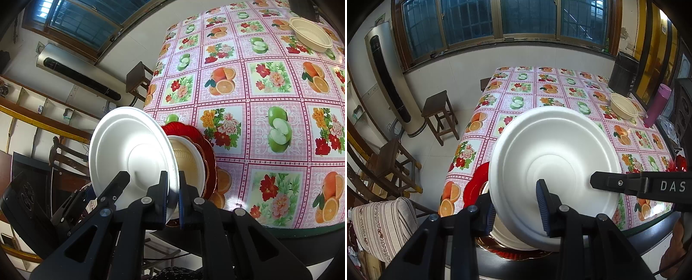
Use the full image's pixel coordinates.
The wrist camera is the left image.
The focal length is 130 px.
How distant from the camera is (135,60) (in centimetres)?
149.6

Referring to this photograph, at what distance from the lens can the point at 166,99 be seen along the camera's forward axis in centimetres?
36.7

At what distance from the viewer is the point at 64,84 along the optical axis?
140.5 centimetres

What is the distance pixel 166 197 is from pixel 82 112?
1.974 m

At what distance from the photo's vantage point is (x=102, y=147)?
0.512ft

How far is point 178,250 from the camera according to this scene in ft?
2.927

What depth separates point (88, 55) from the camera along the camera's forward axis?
133.0cm

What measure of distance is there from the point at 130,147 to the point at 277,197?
9.30 inches

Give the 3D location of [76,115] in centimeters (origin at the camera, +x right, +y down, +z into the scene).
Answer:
(-137.2, -39.2, 153.7)

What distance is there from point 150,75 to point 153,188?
1.673 meters

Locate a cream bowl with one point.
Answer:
(189, 163)

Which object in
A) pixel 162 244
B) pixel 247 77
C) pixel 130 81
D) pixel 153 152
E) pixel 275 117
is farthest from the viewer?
pixel 130 81

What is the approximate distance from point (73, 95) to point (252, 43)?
2244 millimetres

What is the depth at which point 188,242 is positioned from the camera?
0.209 metres

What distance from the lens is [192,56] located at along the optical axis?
0.359 meters

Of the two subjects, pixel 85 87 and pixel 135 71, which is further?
pixel 85 87

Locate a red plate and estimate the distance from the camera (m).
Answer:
[194,131], 0.226 m

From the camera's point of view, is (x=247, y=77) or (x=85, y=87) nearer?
(x=247, y=77)

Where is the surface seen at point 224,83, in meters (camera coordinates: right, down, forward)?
(0.123, -0.136, 0.267)
